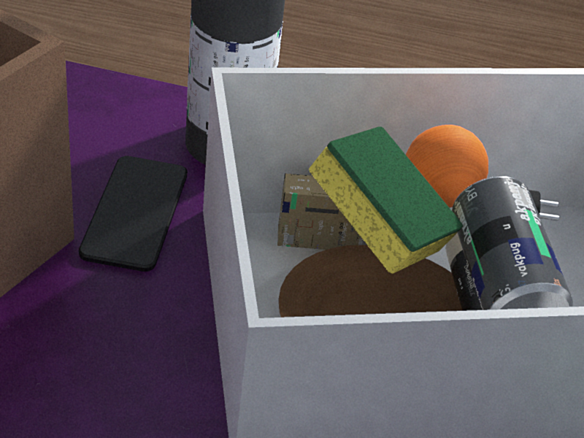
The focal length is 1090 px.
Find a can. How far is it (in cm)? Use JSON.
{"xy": [508, 247], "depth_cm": 82.3}
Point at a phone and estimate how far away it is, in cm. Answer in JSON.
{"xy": [133, 214], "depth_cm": 104.0}
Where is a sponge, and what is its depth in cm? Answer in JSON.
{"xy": [385, 198], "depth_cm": 83.8}
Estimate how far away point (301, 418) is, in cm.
81.5
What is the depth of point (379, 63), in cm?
245.0
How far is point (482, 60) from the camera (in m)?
2.50
